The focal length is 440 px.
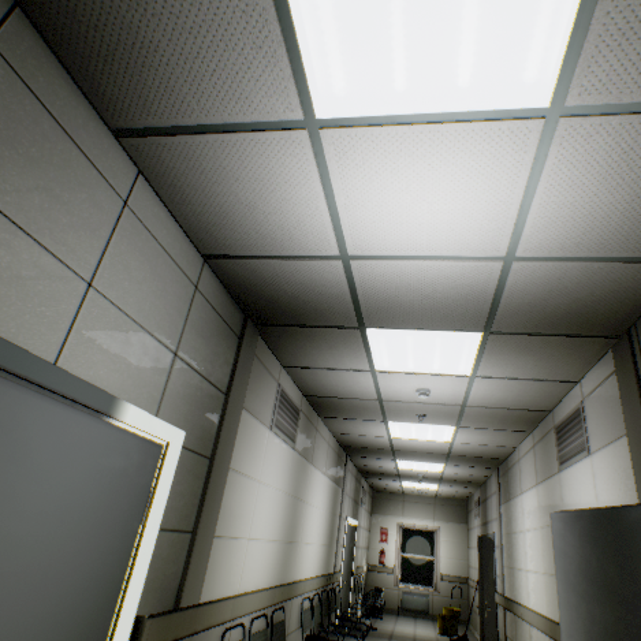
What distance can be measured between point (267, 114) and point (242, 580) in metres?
3.80

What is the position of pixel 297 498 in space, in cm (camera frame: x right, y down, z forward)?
(-27, 224, 555)

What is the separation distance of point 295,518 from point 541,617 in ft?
10.1

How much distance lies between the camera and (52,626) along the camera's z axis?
1.92m

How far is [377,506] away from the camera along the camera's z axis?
1403 centimetres

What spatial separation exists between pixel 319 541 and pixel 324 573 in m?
0.90

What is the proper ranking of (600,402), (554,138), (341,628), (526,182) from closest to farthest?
(554,138) < (526,182) < (600,402) < (341,628)

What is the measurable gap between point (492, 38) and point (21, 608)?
2757 millimetres

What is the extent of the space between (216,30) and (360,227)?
3.90ft

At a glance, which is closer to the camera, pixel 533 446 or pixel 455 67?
pixel 455 67

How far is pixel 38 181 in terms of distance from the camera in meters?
1.81

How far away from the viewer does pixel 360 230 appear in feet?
8.30

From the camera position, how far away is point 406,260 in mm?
2734

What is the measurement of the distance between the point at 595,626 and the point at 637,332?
6.30ft

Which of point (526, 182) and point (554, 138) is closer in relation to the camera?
point (554, 138)

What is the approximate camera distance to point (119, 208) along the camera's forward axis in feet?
7.40

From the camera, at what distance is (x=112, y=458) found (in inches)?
88.3

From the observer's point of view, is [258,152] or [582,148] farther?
[258,152]

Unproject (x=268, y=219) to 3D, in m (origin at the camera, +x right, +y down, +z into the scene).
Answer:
(-0.29, -0.59, 2.57)

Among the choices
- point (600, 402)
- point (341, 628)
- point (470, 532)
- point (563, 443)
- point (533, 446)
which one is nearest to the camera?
point (600, 402)

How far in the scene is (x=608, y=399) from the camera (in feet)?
11.2

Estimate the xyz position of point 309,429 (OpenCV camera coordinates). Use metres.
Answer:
(-0.13, 1.50, 6.03)

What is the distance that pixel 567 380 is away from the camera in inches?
161
